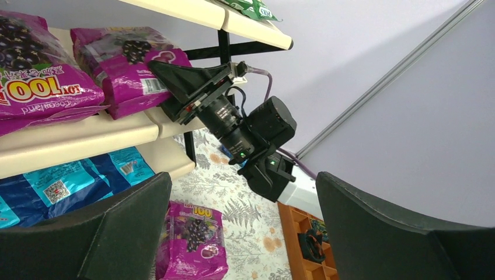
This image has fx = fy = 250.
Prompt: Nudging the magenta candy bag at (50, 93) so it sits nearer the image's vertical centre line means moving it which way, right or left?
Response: Right.

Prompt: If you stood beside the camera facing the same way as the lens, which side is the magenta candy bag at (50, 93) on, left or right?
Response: Left.

